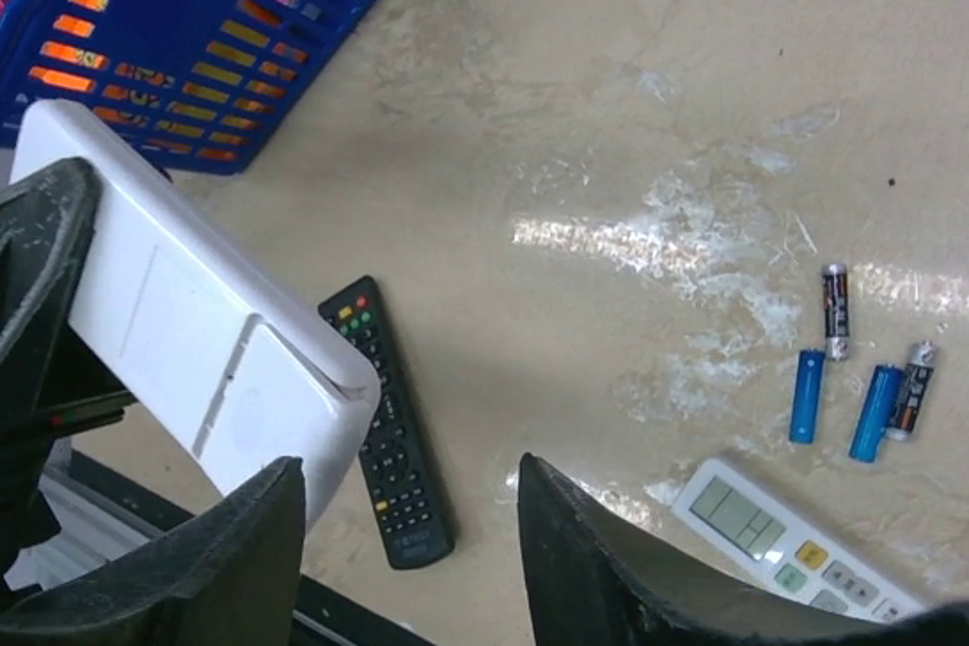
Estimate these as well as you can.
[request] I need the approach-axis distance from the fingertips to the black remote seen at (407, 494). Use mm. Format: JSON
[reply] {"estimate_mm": 137}
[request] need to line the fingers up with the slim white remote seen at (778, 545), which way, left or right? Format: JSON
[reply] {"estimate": "right"}
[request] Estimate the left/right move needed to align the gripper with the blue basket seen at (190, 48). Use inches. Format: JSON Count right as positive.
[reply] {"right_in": -5.1}
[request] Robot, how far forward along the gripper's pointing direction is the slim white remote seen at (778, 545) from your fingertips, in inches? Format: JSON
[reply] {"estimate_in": 2.5}
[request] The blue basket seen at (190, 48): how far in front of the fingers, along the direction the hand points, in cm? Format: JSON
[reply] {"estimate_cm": 33.0}
